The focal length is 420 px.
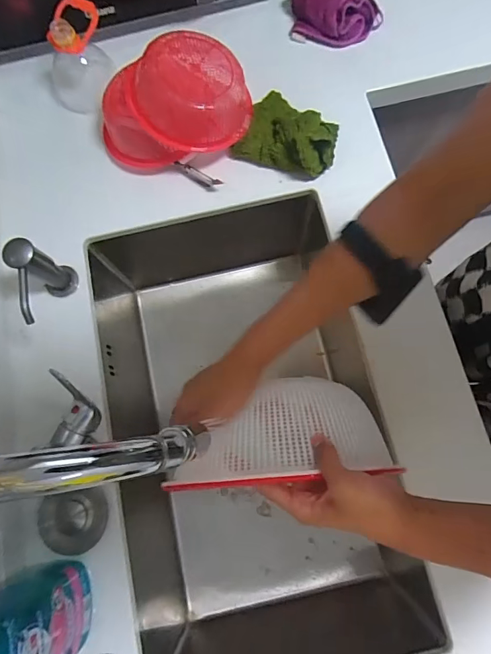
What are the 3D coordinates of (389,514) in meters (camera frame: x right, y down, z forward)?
(0.112, 0.147, 0.329)

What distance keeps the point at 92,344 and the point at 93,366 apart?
0.034 meters

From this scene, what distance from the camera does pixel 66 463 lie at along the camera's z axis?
22.4cm

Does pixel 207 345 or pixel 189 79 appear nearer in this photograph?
pixel 189 79

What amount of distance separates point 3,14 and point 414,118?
2.279 ft

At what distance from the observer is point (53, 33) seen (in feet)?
1.868

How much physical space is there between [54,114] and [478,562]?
78.5 cm

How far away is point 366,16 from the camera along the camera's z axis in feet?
2.154

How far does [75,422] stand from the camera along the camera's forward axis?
0.477m

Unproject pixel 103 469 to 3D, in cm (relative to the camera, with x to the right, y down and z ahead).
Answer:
(-7.8, 7.8, 23.3)

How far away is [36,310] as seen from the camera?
58.4cm

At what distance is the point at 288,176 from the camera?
613mm

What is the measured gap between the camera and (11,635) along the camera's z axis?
1.185 ft

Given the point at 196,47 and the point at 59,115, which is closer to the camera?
the point at 196,47

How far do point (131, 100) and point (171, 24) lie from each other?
0.229 m

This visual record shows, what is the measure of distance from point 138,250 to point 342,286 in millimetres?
515

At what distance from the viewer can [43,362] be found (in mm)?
575

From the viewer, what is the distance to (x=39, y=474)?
21.8 centimetres

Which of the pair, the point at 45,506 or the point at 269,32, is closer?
the point at 45,506

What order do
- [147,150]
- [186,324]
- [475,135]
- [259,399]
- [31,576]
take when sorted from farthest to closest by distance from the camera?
[186,324] → [147,150] → [31,576] → [259,399] → [475,135]

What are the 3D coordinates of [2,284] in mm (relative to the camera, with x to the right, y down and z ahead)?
(-337, -60, 583)

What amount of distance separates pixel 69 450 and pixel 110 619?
1.310 feet

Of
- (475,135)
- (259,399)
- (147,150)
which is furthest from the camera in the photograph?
(147,150)
